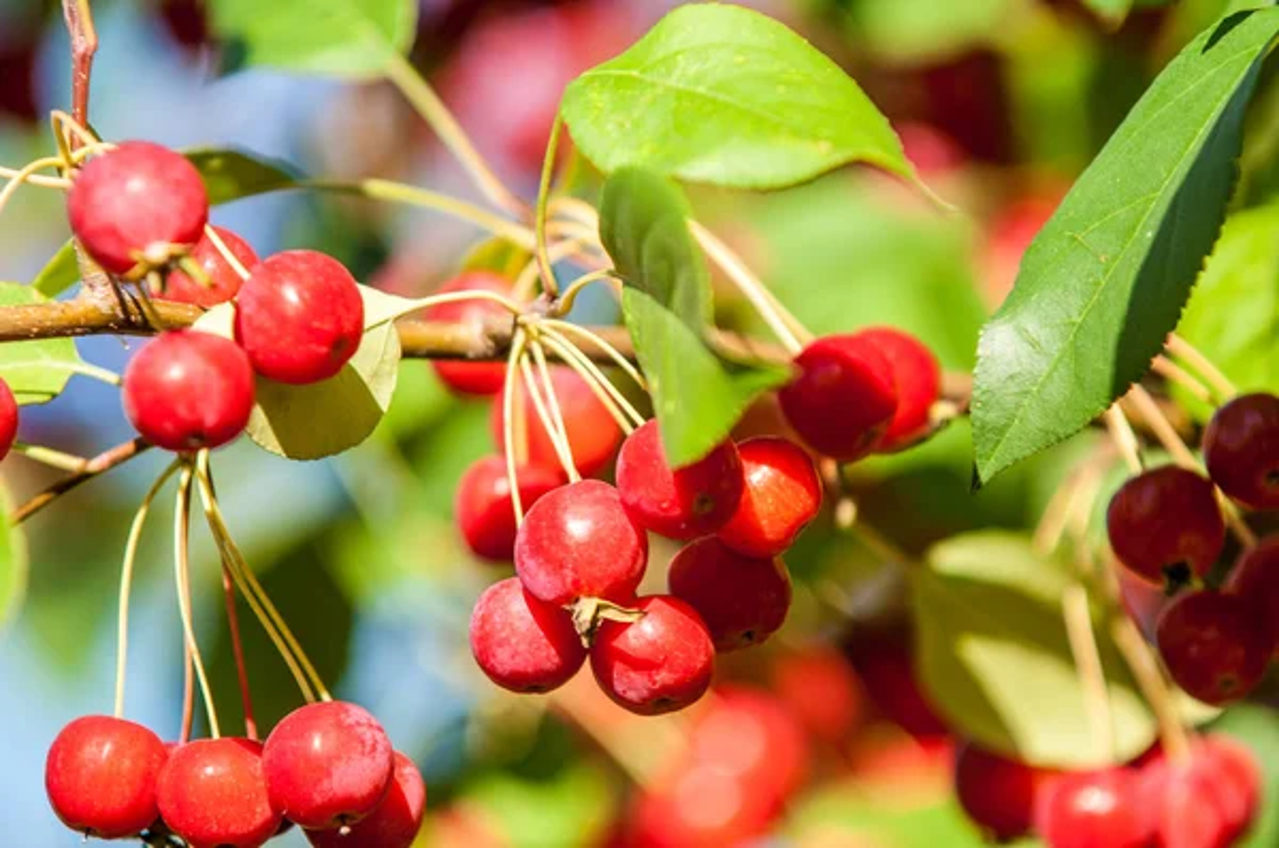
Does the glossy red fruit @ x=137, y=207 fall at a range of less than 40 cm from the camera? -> yes
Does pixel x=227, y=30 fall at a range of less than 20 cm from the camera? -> no
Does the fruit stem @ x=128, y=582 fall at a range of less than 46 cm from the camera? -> yes
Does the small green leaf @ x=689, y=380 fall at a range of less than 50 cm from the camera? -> yes
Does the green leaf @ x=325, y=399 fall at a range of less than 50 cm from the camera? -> yes
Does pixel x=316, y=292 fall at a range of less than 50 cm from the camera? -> yes
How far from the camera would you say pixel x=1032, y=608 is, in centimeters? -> 30.8
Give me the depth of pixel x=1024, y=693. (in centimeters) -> 30.6
